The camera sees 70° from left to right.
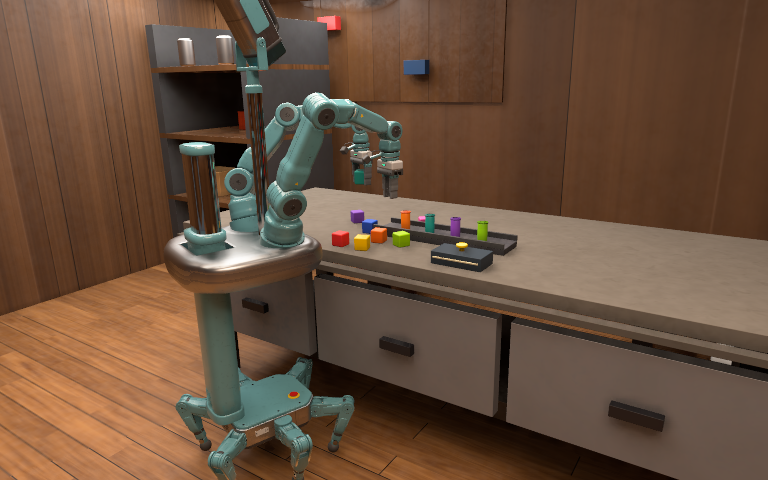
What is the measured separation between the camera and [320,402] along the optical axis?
220.5 cm

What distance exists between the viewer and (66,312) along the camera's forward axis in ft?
12.154

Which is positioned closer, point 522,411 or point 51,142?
point 522,411

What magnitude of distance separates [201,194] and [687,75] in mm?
2836

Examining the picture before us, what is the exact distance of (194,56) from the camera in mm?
4116

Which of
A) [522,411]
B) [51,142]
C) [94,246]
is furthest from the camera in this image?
[94,246]

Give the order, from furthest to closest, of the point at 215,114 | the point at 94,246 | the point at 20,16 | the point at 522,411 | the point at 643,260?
the point at 215,114, the point at 94,246, the point at 20,16, the point at 643,260, the point at 522,411

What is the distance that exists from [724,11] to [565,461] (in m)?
2.550

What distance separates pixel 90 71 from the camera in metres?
3.933

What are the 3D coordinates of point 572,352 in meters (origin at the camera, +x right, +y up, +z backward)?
(0.590, -0.352, -1.714)

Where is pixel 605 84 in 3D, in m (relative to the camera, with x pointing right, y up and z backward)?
(1.381, 0.970, -3.417)

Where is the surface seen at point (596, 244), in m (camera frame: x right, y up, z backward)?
(0.858, -0.018, -2.213)

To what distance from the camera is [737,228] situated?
126.62 inches

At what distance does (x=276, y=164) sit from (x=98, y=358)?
5.733 feet

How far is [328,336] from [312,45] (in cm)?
267.1

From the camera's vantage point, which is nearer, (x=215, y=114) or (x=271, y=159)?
(x=271, y=159)

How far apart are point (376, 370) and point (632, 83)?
2.417 m

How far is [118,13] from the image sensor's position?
4042 millimetres

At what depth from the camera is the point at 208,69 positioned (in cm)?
390.8

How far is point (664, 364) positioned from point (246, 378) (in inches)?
64.71

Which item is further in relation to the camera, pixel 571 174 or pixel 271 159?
pixel 271 159

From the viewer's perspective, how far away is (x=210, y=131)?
443.8cm

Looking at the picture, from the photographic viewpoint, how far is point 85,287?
4.127 meters
